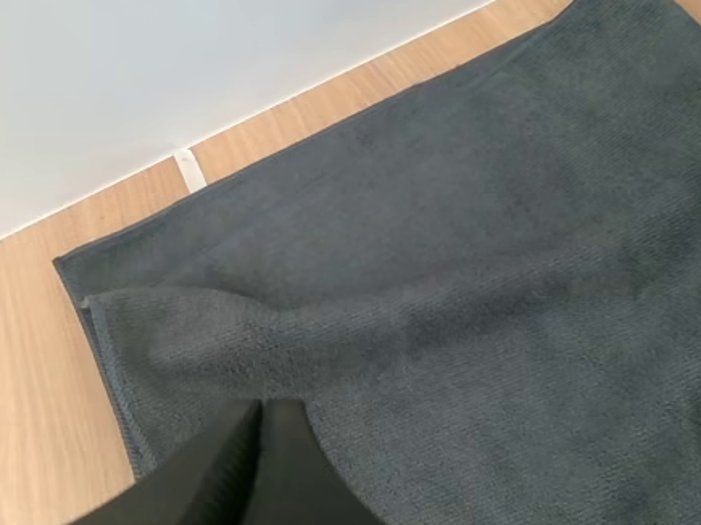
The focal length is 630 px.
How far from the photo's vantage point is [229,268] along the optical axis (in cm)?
34.4

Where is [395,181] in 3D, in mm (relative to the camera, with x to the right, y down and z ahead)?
(24, -45, 347)

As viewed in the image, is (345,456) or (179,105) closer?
(345,456)

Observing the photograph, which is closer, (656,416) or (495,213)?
(656,416)

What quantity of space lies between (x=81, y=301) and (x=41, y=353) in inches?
1.49

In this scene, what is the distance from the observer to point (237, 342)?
0.993 ft

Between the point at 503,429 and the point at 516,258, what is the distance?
0.277 ft

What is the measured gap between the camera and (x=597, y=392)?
290 millimetres

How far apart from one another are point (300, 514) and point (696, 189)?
311 mm

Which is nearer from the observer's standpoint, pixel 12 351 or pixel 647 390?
pixel 647 390

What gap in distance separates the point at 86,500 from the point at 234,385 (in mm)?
98

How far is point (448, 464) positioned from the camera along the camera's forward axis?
0.29 meters

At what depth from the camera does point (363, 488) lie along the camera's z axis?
0.29m

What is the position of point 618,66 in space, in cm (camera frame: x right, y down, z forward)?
(14.6, -10.7, 34.6)

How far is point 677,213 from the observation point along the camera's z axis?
1.032 feet

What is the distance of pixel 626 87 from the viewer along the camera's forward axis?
342mm

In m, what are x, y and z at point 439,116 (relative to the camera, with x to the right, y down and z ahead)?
(0.050, -0.083, 0.357)

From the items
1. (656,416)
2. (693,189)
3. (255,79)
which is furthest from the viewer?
(255,79)

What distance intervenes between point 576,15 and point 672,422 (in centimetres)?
22.5

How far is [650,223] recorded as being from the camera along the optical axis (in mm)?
315

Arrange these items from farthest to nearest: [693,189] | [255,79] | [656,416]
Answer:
[255,79], [693,189], [656,416]

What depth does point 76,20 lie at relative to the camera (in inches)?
10.82

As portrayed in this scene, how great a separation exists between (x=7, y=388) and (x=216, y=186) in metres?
0.16
